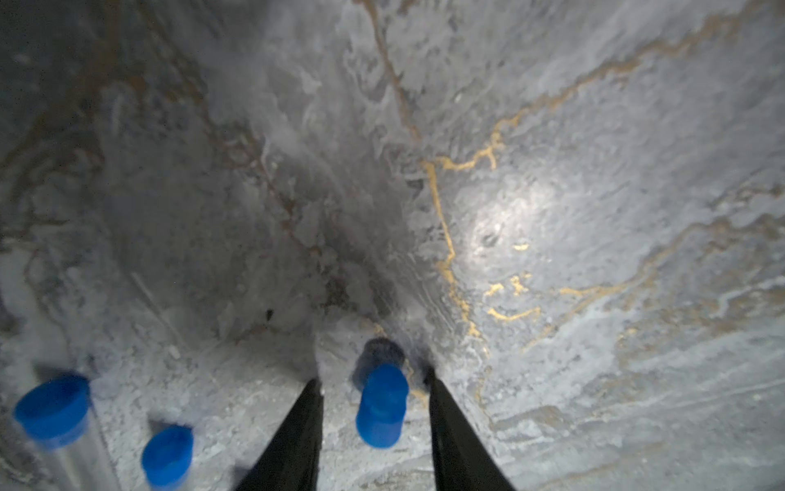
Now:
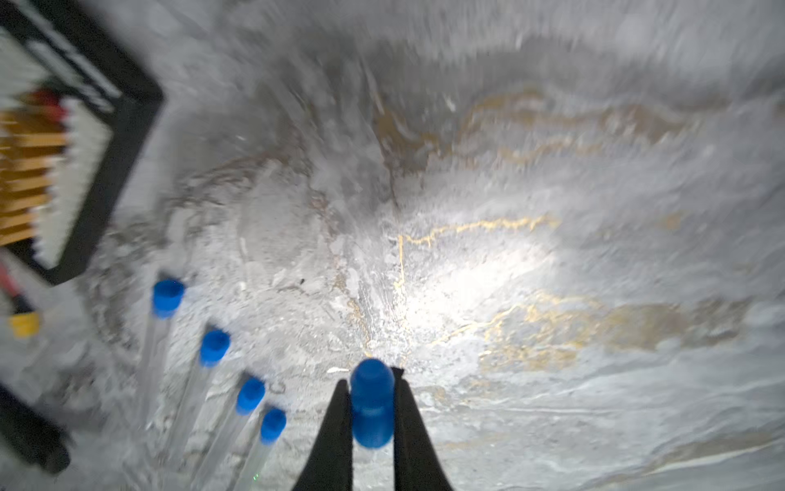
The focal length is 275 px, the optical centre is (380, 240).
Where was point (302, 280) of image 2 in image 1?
[268, 312]
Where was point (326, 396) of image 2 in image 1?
[368, 464]
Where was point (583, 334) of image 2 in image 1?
out of view
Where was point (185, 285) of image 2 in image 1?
[87, 377]
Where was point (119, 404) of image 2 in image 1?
out of view
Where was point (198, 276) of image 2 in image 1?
[97, 360]
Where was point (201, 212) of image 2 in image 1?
[39, 249]
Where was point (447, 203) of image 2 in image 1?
[521, 48]
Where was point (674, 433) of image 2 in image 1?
out of view
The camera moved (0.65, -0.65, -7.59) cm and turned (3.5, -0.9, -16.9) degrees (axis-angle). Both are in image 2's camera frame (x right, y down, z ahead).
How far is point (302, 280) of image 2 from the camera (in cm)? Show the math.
Match in image 1: (268, 312)
Lens distortion: small
Corrected for the turn = (268, 312) rotated by (-3.5, 0.9, 16.9) degrees = (253, 294)
Shift in x = 253 - 302 = -49 px
Pixels from centre = 253 - 380 = -127 px
Depth = (focal length × move right - pixels from centre × move ahead) / shift = (275 × 0.65 - (-127) × (-7.59)) / (-49) = (178.75 - 963.93) / (-49) = -785.18 / (-49) = 16.0 cm
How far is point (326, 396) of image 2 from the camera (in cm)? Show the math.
Match in image 1: (368, 464)
Lens distortion: small, but non-square pixels can throw off triangulation
Depth by eye ≈ 19.4 cm
